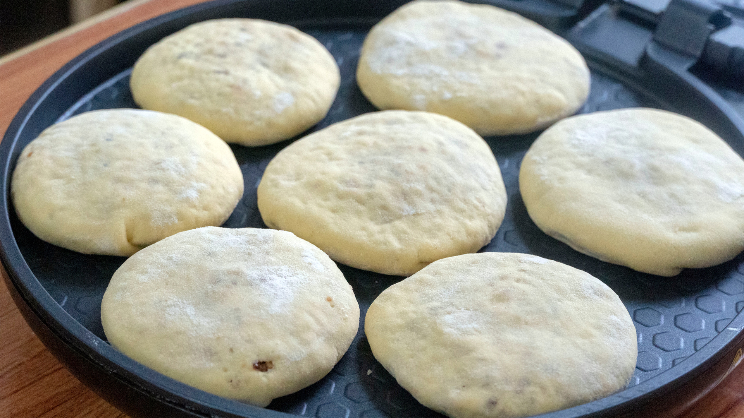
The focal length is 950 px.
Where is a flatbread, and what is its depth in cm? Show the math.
Position in the image: (233, 312)
Edges: (101, 303), (358, 321)
Apparent size = sqrt((358 - 101)**2 + (321 - 303)**2) = 258 px
True size ~ 9.3 cm
Distance = focal length * true size / apparent size = 950 * 9.3 / 258 = 34.2 cm
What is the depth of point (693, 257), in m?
0.381
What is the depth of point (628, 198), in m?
0.400
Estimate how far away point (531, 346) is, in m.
0.331
